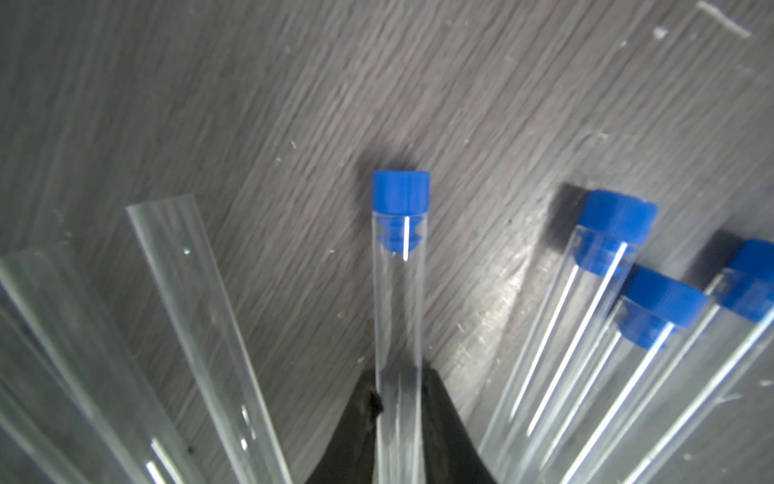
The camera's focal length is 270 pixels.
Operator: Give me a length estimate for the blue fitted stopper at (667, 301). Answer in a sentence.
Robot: Lengthwise, the blue fitted stopper at (667, 301) comes in at around 2.0 centimeters.
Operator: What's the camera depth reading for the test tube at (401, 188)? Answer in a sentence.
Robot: The test tube at (401, 188) is at a depth of 7.0 centimeters.
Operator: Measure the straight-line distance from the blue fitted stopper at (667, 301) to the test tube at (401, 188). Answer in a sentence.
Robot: The distance from the blue fitted stopper at (667, 301) to the test tube at (401, 188) is 7.9 centimeters.
